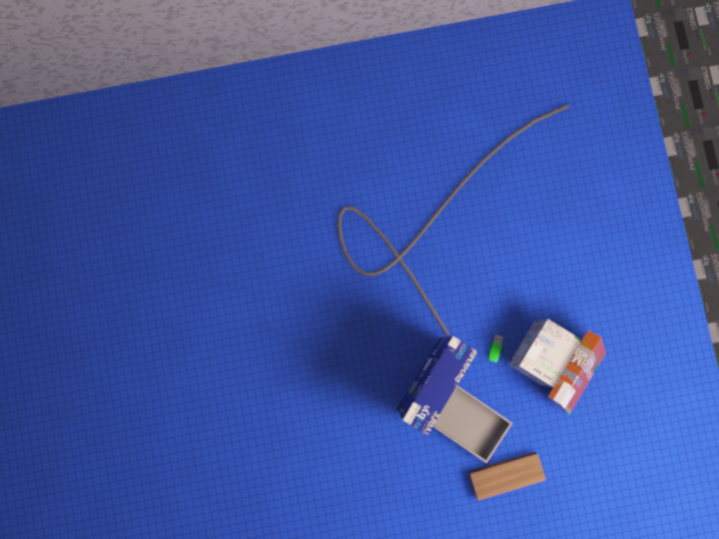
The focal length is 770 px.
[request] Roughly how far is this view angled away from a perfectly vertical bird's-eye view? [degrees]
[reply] 6
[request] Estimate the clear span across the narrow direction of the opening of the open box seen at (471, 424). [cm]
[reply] 6
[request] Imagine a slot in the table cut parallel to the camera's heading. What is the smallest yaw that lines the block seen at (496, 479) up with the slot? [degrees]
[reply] 76
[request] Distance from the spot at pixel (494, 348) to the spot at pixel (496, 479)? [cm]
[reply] 18
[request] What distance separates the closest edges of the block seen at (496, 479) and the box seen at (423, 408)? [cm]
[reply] 10
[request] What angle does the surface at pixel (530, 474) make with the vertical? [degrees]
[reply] 90
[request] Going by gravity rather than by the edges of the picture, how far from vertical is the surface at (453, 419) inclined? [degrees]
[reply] 90
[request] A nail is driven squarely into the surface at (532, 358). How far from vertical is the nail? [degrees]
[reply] 1
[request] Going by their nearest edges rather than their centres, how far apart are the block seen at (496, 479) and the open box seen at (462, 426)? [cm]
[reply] 1
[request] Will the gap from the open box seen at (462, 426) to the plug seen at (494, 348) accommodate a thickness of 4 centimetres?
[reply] Yes.
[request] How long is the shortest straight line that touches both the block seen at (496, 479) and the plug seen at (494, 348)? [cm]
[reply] 14
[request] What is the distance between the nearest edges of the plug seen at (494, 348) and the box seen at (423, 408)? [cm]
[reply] 4
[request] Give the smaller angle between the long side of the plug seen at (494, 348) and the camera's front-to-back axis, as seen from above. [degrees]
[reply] 18
